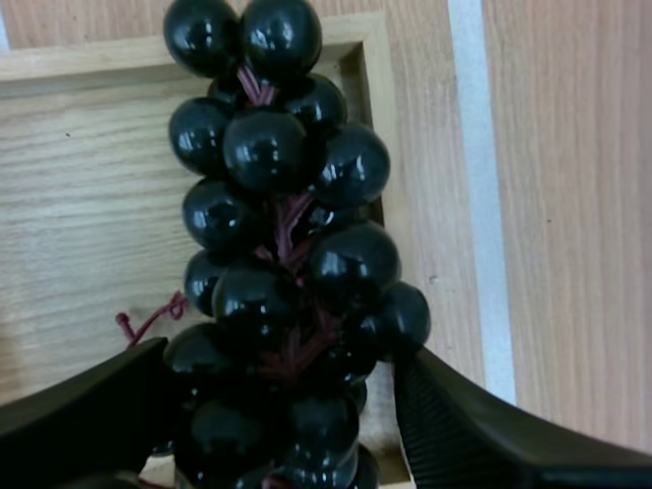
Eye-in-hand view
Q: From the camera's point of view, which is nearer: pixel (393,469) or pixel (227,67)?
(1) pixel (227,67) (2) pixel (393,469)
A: 1
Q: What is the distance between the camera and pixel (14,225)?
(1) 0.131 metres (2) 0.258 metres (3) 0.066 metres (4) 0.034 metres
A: 1
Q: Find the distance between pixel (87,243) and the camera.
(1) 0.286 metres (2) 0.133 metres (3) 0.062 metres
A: 2
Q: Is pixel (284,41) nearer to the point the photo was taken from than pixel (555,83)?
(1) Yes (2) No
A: 1
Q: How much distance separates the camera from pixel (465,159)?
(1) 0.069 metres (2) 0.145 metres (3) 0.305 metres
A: 2
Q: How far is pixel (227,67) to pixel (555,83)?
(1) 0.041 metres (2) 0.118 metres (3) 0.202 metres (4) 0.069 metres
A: 2
